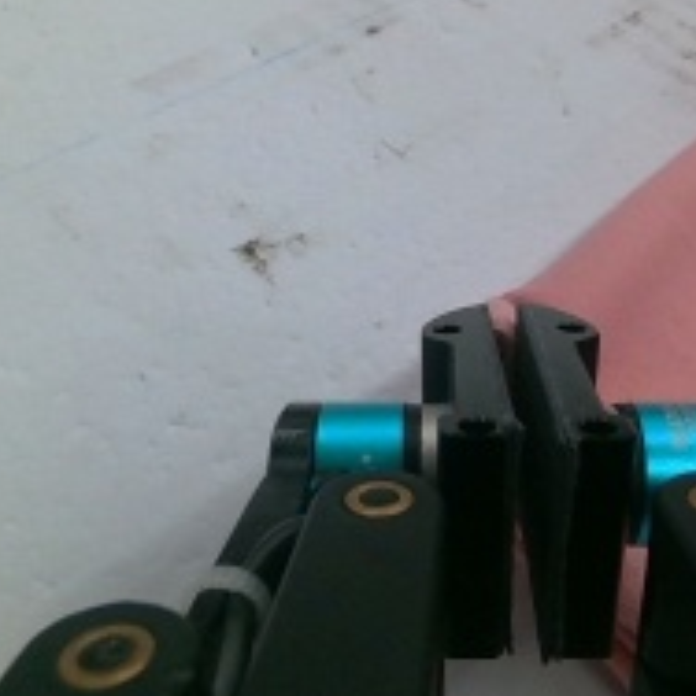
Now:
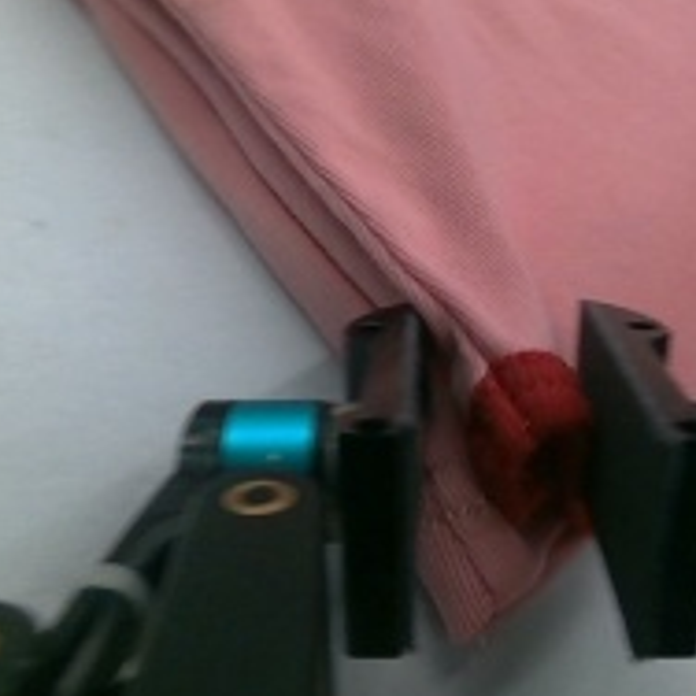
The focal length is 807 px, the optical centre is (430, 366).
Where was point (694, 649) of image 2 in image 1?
on the gripper
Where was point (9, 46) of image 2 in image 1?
hidden
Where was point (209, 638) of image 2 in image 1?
on the gripper
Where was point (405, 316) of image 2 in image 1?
on the gripper
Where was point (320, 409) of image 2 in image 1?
on the gripper
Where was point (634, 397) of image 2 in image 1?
on the gripper
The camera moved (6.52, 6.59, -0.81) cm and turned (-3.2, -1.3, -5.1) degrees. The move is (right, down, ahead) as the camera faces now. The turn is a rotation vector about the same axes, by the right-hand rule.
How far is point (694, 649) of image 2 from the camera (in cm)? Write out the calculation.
Same point in image 1: it moves with the camera, so can't triangulate
Depth by eye ≈ 7.9 cm
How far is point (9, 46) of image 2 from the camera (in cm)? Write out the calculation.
Same point in image 1: hidden, so can't triangulate
Depth by eye ≈ 13.1 cm
